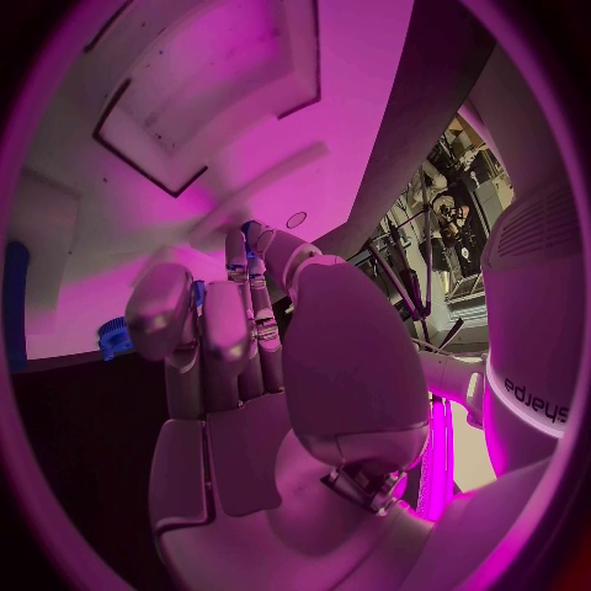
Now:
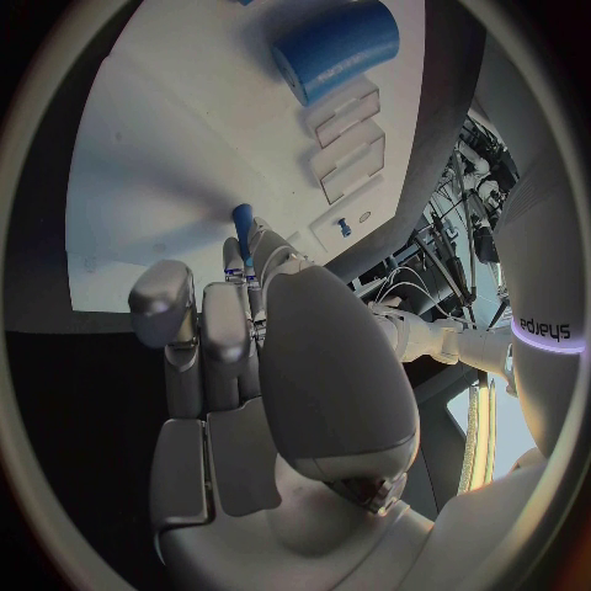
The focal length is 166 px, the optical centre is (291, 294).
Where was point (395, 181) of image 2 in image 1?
[352, 168]
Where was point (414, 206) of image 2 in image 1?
[372, 213]
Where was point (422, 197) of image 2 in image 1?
[385, 202]
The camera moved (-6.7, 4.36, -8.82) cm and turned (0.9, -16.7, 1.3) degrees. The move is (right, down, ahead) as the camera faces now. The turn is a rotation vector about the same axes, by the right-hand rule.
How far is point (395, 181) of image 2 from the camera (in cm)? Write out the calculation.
Same point in image 1: (352, 168)
Lens distortion: too large to triangulate
Depth ≈ 19.7 cm
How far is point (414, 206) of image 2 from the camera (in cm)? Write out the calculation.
Same point in image 1: (372, 213)
Lens distortion: too large to triangulate
Depth ≈ 31.3 cm
